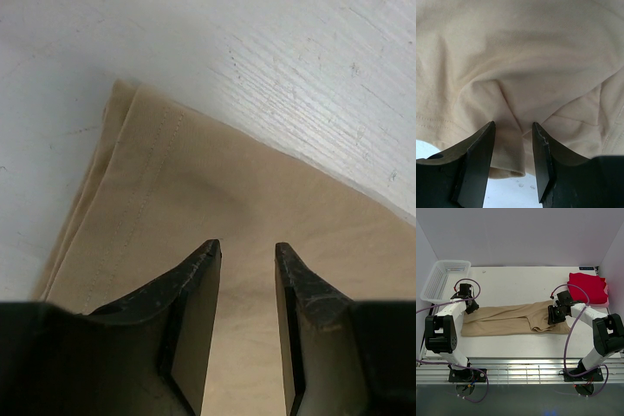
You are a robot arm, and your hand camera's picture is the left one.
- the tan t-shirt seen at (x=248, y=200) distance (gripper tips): 0.041 m
